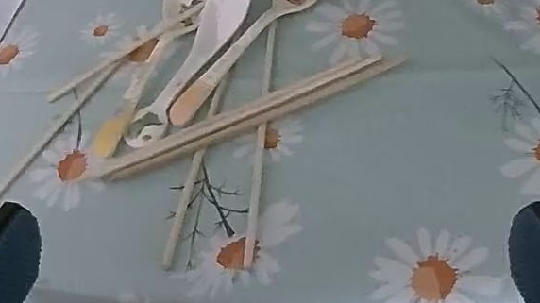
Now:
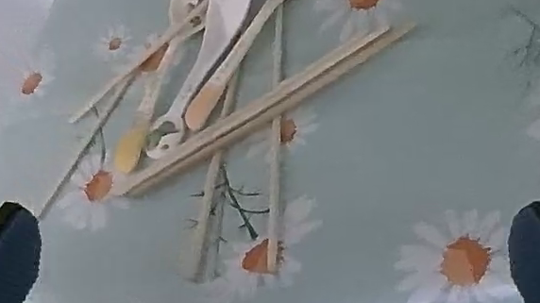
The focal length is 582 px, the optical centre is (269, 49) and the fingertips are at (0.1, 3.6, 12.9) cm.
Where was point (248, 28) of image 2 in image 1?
[241, 37]
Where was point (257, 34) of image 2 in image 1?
[249, 44]
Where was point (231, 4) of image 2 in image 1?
[229, 9]
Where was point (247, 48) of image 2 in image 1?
[238, 56]
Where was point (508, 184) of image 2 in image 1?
[479, 214]
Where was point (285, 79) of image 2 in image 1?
[274, 90]
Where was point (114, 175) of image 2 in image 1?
[90, 157]
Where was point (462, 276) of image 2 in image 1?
[429, 291]
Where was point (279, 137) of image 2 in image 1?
[264, 143]
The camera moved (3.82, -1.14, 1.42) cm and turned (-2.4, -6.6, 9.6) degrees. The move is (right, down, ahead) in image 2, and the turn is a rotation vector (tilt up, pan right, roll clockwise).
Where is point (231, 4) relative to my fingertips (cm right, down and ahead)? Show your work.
In image 1: (229, 9)
Lens distortion: small
Without the rotation = (229, 9) rotated by (2.4, 6.6, -9.6) degrees = (288, -14)
Parallax in x = 288 - 231 = 57 px
Pixels from centre = 288 - 269 = 19 px
Depth = (focal length × move right - pixels from centre × move ahead) / parallax = (582 × 3.82 - 19 × 1.42) / 57 = (2223.24 - 26.98) / 57 = 2196.26 / 57 = 38.5 cm
Right of the camera = (x - centre x) × depth / focal length = (231 - 269) × 38.5 / 582 = -2.5 cm
Down from the camera = (y - centre y) × depth / focal length = (4 - 49) × 38.5 / 582 = -3.0 cm
From the fingertips = (right, down, depth) - fingertips = (-2.5, -3.0, 38.5) - (0.1, 3.6, 12.9) = (-2.6, -6.6, 25.6) cm
Between the fingers? no
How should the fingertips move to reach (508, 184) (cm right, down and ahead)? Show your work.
In image 1: (479, 214)
Lens distortion: noticeable, but triangulation still works here
Without the rotation = (479, 214) rotated by (2.4, 6.6, -9.6) degrees = (580, 152)
Parallax in x = 580 - 508 = 72 px
Pixels from centre = 580 - 269 = 311 px
Depth = (focal length × move right - pixels from centre × move ahead) / parallax = (582 × 3.82 - 311 × 1.42) / 72 = (2223.24 - 441.62) / 72 = 1781.62 / 72 = 24.7 cm
Right of the camera ≈ 11.0 cm
Down from the camera ≈ 6.2 cm
From the fingertips = (right, down, depth) - fingertips = (11.0, 6.2, 24.7) - (0.1, 3.6, 12.9) = (10.9, 2.6, 11.8) cm
Between the fingers? no
